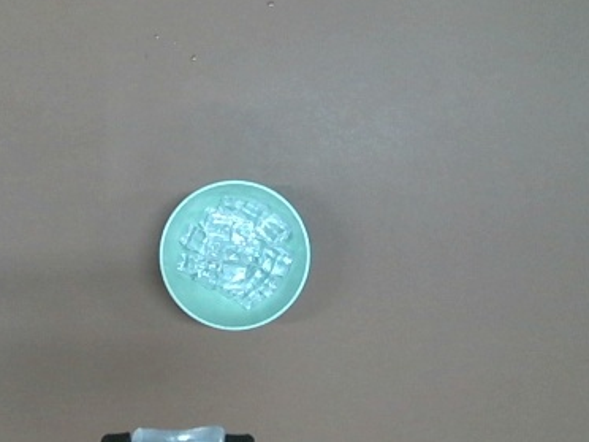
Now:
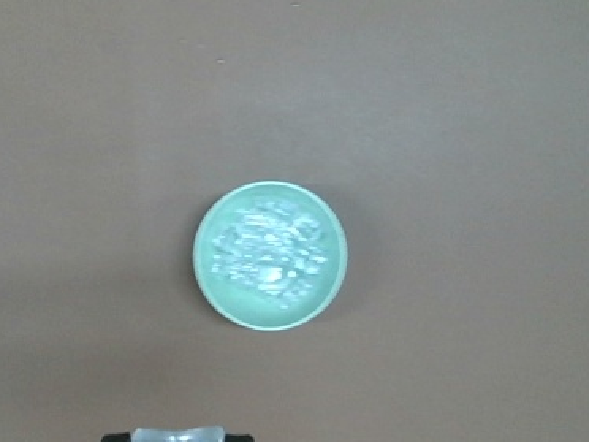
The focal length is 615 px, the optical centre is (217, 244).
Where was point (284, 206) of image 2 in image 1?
[251, 206]
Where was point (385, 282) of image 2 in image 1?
[351, 286]
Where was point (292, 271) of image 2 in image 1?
[258, 271]
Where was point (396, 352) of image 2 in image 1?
[361, 356]
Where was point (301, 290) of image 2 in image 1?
[266, 291]
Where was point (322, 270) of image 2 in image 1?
[287, 271]
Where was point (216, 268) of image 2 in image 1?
[182, 266]
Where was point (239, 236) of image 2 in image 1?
[206, 235]
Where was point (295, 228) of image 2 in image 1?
[262, 229]
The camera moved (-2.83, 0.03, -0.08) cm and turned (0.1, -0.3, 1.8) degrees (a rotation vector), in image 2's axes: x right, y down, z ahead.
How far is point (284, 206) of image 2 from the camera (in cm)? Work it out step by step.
Match in image 1: (251, 206)
Lens distortion: small
Without the rotation = (251, 206) rotated by (-0.1, 0.3, -1.8) degrees = (253, 206)
Shift in x = 253 − 284 = -31 px
Pixels from centre = 253 − 217 = 36 px
Depth = (focal length × move right − pixels from centre × move ahead) ÷ shift = (615 × (-2.83) − 36 × (-0.08)) ÷ (-31) = (-1740.45 − (-2.88)) ÷ (-31) = -1737.57 ÷ (-31) = 56.1 cm
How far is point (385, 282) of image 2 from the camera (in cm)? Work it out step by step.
Match in image 1: (351, 286)
Lens distortion: small
Without the rotation = (351, 286) rotated by (-0.1, 0.3, -1.8) degrees = (356, 283)
Shift in x = 356 − 385 = -29 px
Pixels from centre = 356 − 217 = 139 px
Depth = (focal length × move right − pixels from centre × move ahead) ÷ shift = (615 × (-2.83) − 139 × (-0.08)) ÷ (-29) = (-1740.45 − (-11.12)) ÷ (-29) = -1729.33 ÷ (-29) = 59.6 cm
